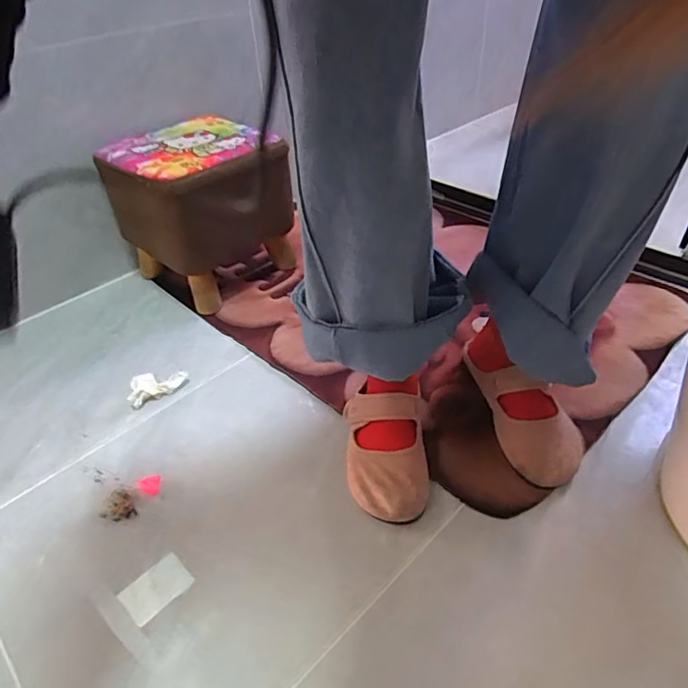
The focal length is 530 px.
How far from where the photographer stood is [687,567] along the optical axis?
0.54 m

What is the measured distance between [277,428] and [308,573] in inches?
8.29

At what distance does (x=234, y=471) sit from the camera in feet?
2.22

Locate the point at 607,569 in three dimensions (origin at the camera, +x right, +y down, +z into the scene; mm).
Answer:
(277, 236, 551)

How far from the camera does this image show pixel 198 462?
0.69m

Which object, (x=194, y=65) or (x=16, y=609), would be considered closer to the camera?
(x=16, y=609)

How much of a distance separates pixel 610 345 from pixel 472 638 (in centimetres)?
49.7

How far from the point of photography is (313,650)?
50.0 cm

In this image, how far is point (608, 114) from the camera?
1.360 ft

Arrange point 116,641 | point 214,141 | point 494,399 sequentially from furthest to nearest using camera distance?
point 214,141
point 494,399
point 116,641

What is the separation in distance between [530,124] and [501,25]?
1409 millimetres

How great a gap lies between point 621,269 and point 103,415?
676 mm

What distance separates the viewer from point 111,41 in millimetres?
850

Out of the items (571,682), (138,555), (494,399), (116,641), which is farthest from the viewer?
(494,399)

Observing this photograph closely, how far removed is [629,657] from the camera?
48.3 centimetres

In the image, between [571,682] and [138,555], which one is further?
[138,555]

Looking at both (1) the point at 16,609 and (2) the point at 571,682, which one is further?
(1) the point at 16,609

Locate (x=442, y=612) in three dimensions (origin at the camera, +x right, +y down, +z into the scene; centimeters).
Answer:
(9.7, 26.3, 51.5)

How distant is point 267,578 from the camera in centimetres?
56.5

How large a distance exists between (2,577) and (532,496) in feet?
1.95

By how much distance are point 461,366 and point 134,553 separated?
0.51 metres

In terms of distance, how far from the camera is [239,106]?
1078mm

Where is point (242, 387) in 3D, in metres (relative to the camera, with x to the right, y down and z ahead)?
(-0.152, 0.065, 0.784)
